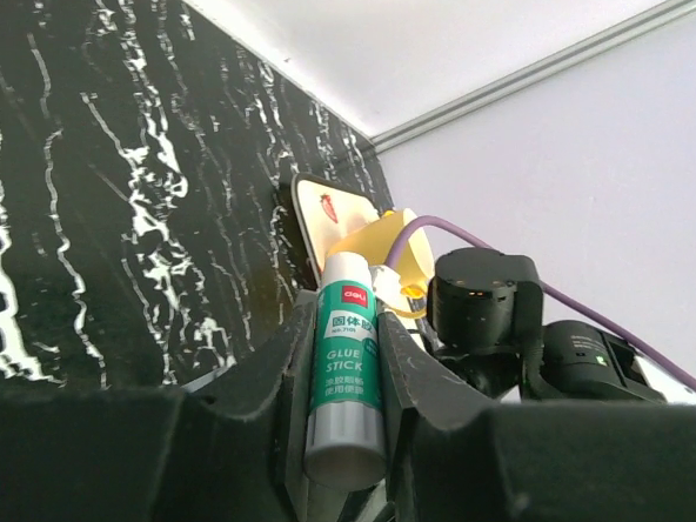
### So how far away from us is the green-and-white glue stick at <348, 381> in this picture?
Approximately 0.11 metres

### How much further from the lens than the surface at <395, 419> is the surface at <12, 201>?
Approximately 0.14 metres

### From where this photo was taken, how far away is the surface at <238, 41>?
Approximately 0.51 metres

